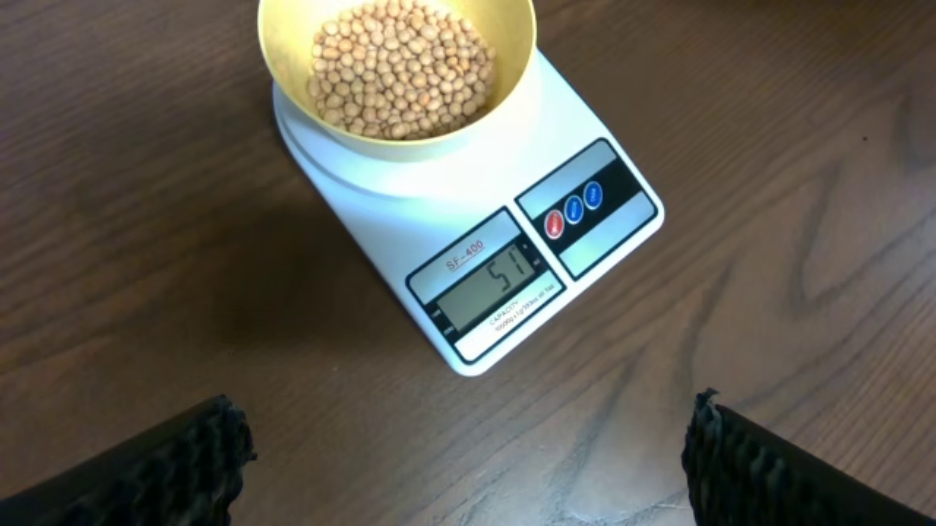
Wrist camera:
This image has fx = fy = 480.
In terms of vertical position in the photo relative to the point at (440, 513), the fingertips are further up.
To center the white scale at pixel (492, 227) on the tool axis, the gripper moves 0.4 inches right and 0.8 inches down.
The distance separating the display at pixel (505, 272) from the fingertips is 6.2 inches.
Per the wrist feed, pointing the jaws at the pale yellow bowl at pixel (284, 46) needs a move up.
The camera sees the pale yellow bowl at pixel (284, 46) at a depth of 8.2 inches.
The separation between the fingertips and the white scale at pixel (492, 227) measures 6.4 inches.
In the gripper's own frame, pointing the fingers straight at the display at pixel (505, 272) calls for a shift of 0.7 inches right and 1.6 inches down.
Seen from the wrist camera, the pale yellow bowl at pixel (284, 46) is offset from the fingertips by 3.2 inches left.
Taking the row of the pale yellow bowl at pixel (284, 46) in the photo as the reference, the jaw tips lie below it.
